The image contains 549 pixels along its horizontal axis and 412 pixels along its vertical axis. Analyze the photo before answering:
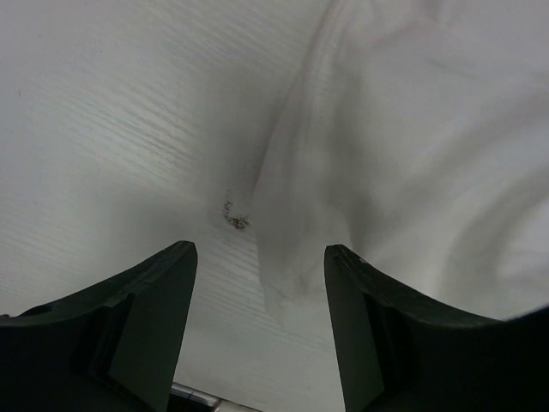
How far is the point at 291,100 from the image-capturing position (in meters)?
0.139

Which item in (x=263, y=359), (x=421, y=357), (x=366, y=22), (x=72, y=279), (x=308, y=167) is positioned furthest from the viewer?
(x=263, y=359)

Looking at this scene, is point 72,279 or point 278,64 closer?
point 278,64

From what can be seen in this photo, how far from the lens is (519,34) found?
0.128 meters

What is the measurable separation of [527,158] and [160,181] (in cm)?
17.0

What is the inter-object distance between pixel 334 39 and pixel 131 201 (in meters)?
0.115

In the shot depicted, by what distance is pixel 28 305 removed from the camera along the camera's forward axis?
7.68 inches

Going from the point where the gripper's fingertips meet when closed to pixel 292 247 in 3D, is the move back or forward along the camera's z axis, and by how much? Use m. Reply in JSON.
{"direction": "forward", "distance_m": 0.026}

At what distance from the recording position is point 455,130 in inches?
5.74

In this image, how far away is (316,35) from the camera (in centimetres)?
12.8

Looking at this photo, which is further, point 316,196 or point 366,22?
point 316,196

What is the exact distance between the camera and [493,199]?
160 mm

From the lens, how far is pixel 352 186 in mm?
158

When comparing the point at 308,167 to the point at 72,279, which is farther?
the point at 72,279

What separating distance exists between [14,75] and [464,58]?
18.1 centimetres

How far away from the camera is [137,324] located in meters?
0.087

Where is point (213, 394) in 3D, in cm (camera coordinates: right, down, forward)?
(-4.1, 13.1, 23.8)

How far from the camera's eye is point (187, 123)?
0.144 m

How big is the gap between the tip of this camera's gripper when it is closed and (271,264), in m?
0.035

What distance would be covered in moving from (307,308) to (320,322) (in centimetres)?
1.4

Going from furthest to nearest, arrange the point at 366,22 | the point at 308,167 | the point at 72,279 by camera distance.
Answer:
the point at 72,279
the point at 308,167
the point at 366,22

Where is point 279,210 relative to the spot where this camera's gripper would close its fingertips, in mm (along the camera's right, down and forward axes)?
(9, -17, 15)

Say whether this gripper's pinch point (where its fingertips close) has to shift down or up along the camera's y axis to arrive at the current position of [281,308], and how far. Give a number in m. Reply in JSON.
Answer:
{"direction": "down", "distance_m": 0.041}

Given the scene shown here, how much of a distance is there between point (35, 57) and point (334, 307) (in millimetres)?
152

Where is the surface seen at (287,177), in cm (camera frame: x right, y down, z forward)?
(0.8, -1.6, 15.6)

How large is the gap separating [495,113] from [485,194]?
38 millimetres

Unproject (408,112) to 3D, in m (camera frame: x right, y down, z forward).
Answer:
(0.059, -0.042, 0.142)
